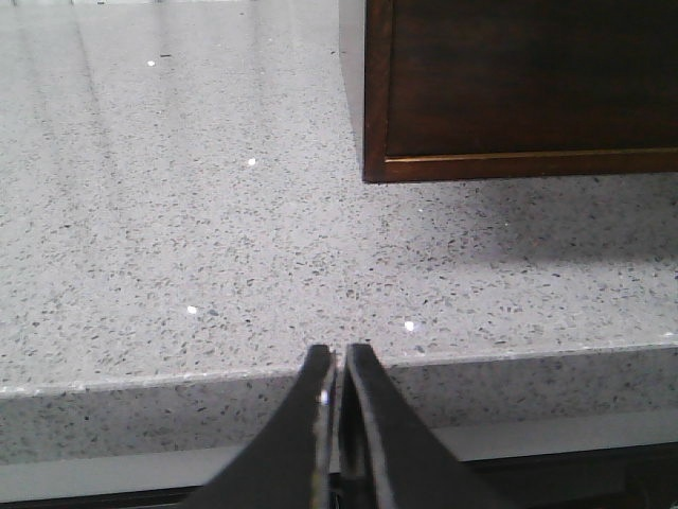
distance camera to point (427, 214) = 26 cm
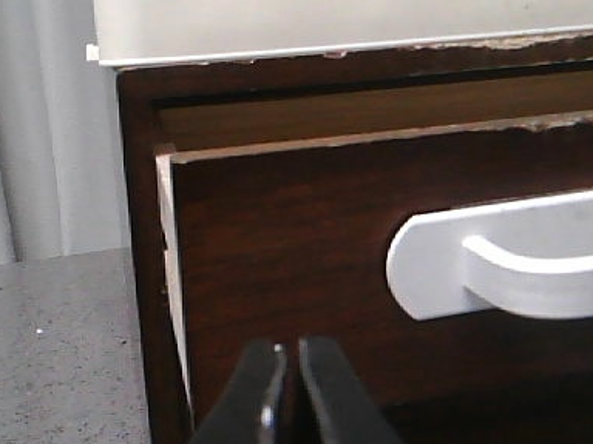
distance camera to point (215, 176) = 19 cm
